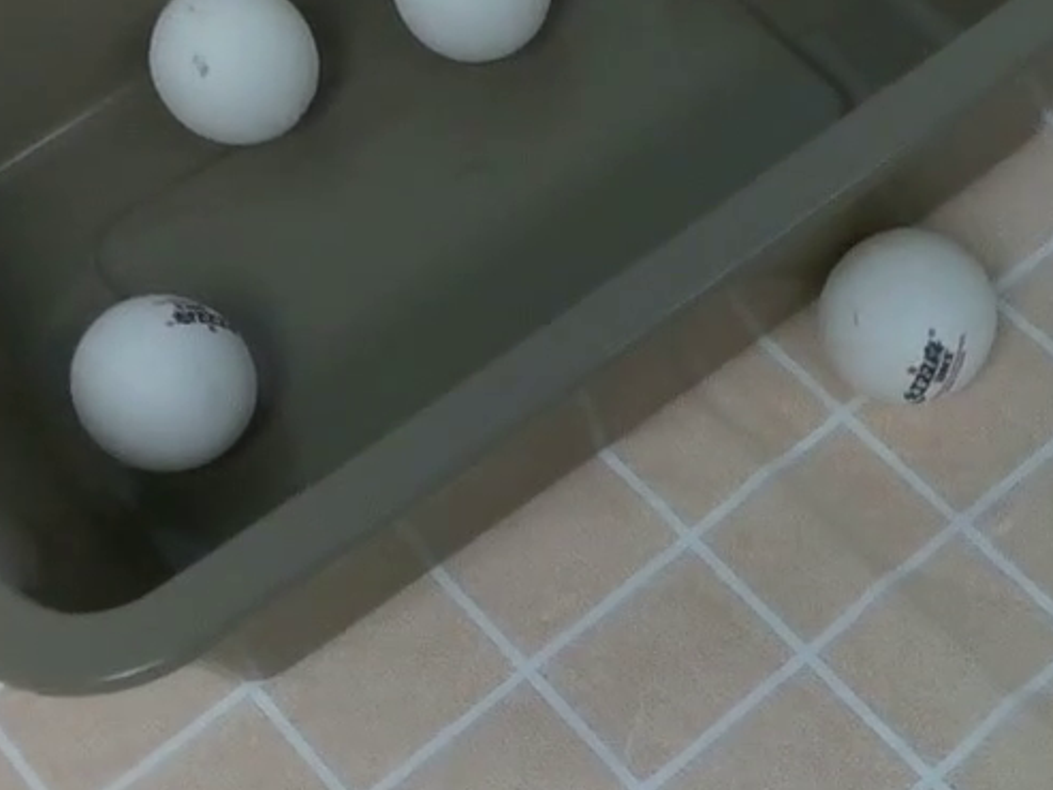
Q: need width of the ball @ (906, 302)
A: 3.9 centimetres
Q: What distance separates the ball @ (906, 302) from the camera?
A: 42.0 centimetres
